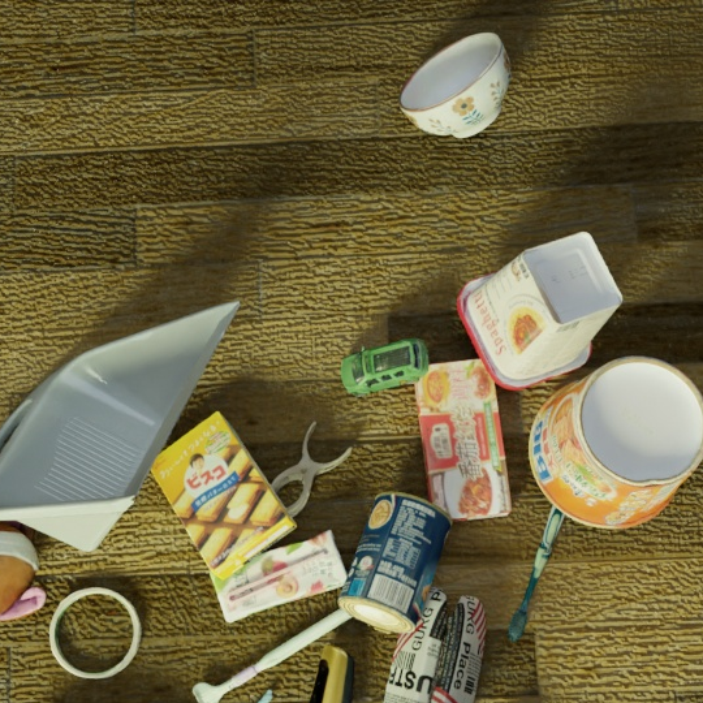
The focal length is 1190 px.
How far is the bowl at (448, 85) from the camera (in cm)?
117.4
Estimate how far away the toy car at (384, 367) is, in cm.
114.4
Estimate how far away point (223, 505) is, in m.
1.101
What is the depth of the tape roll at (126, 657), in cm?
113.4
